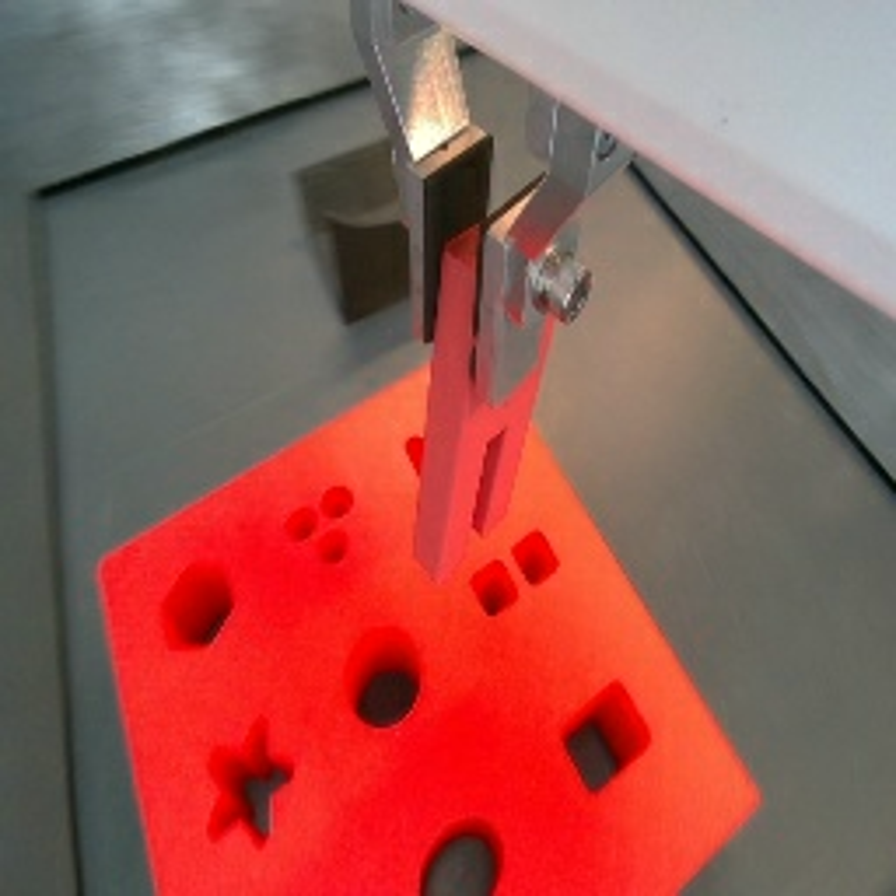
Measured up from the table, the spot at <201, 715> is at 5.0 cm.
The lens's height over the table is 30.3 cm.
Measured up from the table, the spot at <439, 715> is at 5.0 cm.
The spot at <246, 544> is 5.0 cm above the table.
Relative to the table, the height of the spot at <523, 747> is 5.0 cm.
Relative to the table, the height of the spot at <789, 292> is 2.1 cm.
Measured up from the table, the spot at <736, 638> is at 0.0 cm.
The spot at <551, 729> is 5.0 cm above the table.
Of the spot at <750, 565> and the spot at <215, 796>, the spot at <215, 796> is higher.
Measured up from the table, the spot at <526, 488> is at 4.9 cm.
